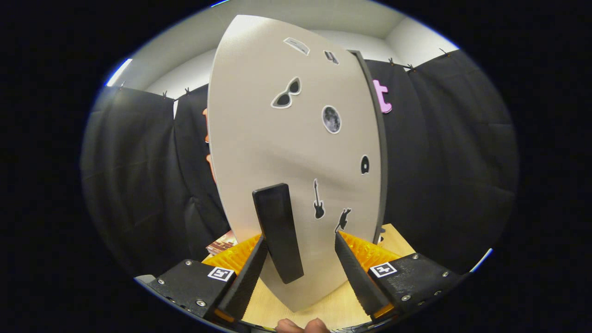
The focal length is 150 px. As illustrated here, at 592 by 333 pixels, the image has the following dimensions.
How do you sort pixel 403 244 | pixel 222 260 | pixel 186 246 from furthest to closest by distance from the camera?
1. pixel 186 246
2. pixel 403 244
3. pixel 222 260

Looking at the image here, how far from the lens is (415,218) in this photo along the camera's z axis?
0.893 meters

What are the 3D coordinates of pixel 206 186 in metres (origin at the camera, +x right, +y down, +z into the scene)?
(-0.706, 0.121, 0.990)

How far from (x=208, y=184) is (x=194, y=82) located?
1114mm

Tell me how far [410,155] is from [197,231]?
1.709m

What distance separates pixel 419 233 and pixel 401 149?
0.851 m

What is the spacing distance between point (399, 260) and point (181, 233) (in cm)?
128.5

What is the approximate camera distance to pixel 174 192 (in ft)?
2.753

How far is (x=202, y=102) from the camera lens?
0.894m

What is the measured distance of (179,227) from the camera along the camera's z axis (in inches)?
31.22

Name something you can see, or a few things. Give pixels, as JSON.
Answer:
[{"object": "wooden table", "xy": [323, 310]}, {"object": "shoe cabinet door", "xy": [286, 152]}, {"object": "moon", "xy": [331, 119]}]

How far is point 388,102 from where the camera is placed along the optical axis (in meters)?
0.802

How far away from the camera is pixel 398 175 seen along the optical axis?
874mm

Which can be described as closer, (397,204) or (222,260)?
(222,260)

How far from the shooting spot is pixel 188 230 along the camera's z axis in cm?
84.6

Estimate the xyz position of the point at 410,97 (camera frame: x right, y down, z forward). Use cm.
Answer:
(82.4, -64.3, 75.9)

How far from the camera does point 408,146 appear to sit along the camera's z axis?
832 mm

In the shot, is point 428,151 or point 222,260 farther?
point 428,151
